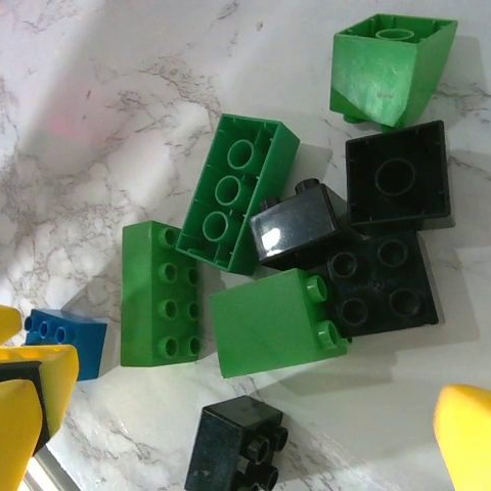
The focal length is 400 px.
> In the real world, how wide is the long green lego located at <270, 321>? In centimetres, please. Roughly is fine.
4 cm
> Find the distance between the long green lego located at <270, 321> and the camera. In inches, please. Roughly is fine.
5 in
